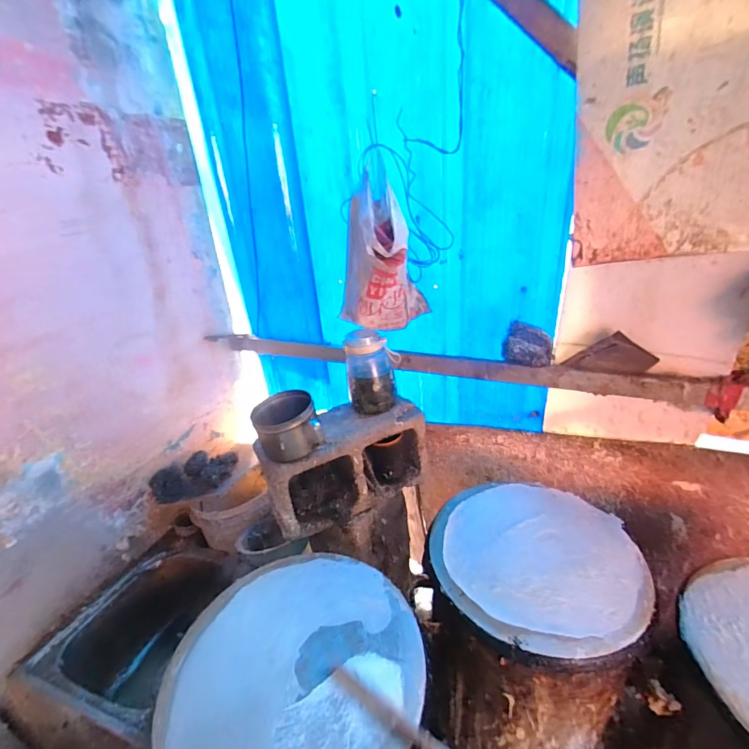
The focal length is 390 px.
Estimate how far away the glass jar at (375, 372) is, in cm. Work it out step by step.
Edge pixels: (368, 329), (378, 414)
Real span: about 20.6 cm
Span in pixels = sqrt((378 - 368)^2 + (414 - 329)^2) = 86 px
Distance = focal length * real span / span in pixels = 390 * 20.6 / 86 = 93.4 cm
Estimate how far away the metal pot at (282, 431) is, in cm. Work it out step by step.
Edge pixels: (276, 393), (298, 460)
Real span: about 14.6 cm
Span in pixels = sqrt((298 - 276)^2 + (460 - 393)^2) = 71 px
Distance = focal length * real span / span in pixels = 390 * 14.6 / 71 = 80.2 cm
